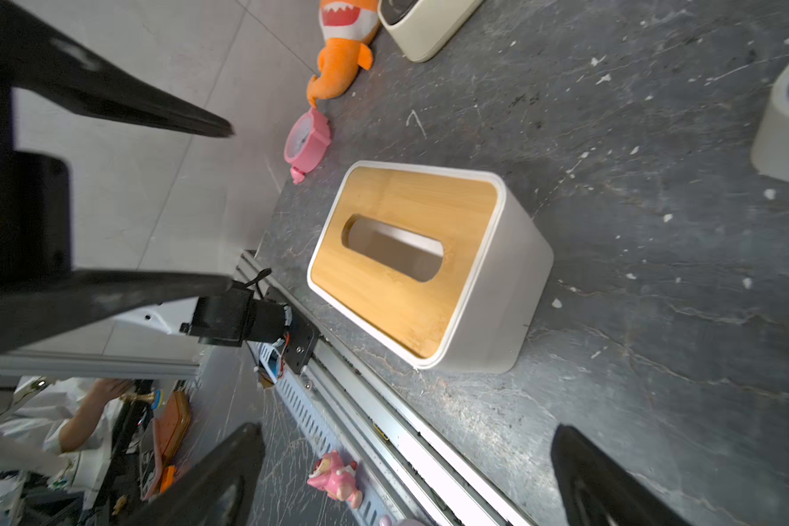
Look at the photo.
[request] I need to know whether the pink figurine at column 334, row 477 is less than 700mm from the hand's fingertips.
(A) No
(B) Yes
[reply] B
